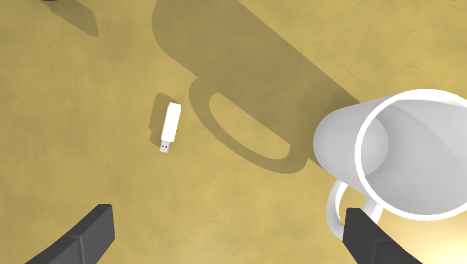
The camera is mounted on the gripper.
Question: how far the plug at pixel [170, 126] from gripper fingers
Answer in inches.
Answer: The plug at pixel [170, 126] is located 5.9 inches from the end effector's fingertips.

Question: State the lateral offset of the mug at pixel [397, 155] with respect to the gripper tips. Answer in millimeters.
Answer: Laterally, the mug at pixel [397, 155] lies away from the gripper tips by 145 millimeters right.

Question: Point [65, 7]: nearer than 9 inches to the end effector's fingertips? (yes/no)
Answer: no

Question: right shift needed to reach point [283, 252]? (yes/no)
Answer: yes

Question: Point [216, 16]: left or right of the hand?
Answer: Compared with the jaws, point [216, 16] is off to the left.

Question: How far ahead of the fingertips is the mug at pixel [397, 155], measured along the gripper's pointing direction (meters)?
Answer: The along-axis distance from the fingertips to the mug at pixel [397, 155] works out to 0.098 meters.

